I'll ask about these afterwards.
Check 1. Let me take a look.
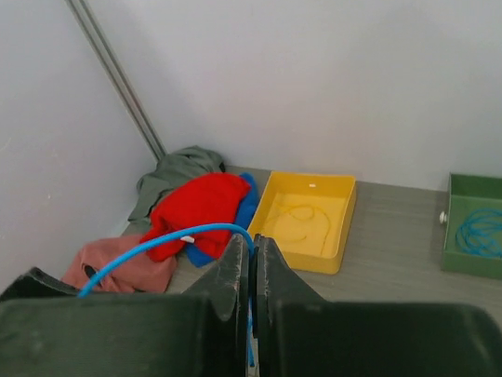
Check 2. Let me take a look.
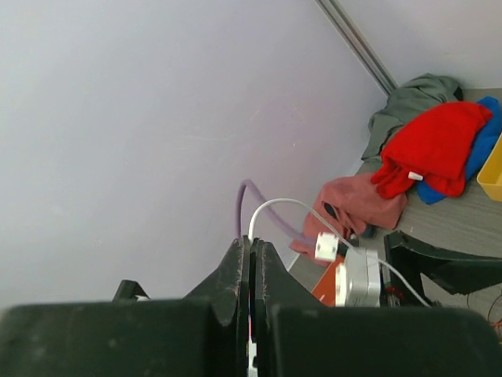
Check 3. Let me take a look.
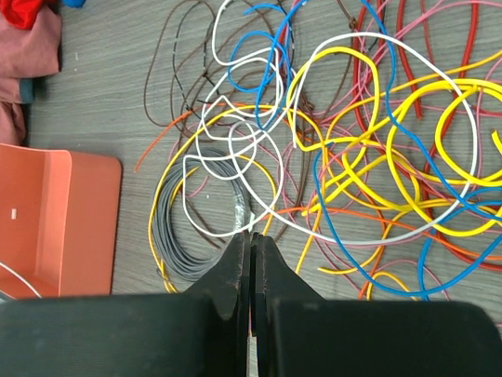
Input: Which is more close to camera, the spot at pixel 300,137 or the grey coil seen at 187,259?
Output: The spot at pixel 300,137.
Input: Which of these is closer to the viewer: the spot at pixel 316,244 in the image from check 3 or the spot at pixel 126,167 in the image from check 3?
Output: The spot at pixel 316,244 in the image from check 3.
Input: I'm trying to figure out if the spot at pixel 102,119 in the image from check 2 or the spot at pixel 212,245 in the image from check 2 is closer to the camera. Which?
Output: The spot at pixel 102,119 in the image from check 2.
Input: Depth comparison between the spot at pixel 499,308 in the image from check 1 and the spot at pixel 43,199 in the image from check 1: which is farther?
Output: The spot at pixel 43,199 in the image from check 1.
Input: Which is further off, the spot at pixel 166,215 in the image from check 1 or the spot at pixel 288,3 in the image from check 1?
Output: The spot at pixel 166,215 in the image from check 1.
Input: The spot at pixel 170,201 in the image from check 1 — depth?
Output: Roughly 0.768 metres.
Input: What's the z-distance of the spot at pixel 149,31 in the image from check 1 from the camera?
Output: Roughly 0.761 metres.
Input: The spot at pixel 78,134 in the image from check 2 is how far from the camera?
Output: Roughly 0.720 metres.
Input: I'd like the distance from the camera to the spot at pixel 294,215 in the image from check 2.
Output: Roughly 0.966 metres.
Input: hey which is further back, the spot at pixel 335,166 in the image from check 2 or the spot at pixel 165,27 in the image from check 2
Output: The spot at pixel 335,166 in the image from check 2.
